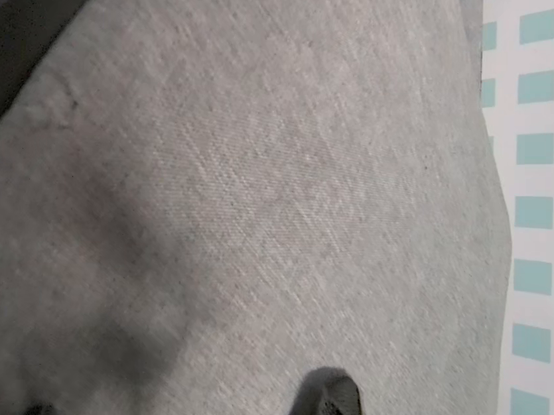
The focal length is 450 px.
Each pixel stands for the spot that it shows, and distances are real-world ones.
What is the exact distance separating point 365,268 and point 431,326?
0.093 meters

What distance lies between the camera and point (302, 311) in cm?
15.9

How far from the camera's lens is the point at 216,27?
0.120 m

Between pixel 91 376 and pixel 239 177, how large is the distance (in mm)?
63

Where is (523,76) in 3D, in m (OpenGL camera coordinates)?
(0.250, 0.132, -0.544)

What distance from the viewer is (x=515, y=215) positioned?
538mm

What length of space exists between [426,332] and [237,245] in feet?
0.547

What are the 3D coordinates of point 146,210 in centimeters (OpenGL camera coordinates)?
(-3.3, -0.1, -11.0)

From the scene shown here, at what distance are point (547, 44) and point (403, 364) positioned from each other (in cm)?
43.2

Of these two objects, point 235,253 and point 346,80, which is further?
point 346,80

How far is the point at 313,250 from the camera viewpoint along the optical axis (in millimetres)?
162

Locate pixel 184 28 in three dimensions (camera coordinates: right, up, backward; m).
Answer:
(-0.025, 0.044, -0.113)

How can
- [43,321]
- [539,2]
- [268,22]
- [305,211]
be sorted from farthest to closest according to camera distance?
[539,2] → [305,211] → [268,22] → [43,321]

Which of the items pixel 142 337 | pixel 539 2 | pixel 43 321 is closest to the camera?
pixel 43 321

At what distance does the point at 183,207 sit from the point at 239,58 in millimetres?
43

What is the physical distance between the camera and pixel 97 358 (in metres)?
0.104

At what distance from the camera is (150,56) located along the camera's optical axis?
10.8 centimetres

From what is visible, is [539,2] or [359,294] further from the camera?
[539,2]

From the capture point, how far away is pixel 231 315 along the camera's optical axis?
13.4 centimetres

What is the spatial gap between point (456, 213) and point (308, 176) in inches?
6.60

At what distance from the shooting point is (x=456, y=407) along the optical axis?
0.307m

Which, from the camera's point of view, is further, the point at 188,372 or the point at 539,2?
the point at 539,2

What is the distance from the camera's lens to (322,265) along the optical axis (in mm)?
168
